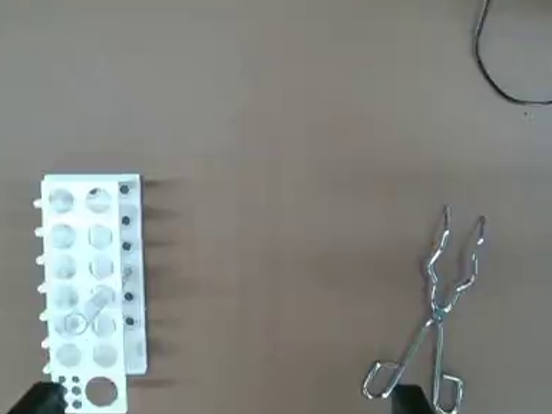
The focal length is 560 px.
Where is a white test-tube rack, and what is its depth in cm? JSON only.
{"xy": [92, 294], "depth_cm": 50.7}
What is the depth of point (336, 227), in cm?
59.6
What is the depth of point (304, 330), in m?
0.611
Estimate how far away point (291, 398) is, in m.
0.623
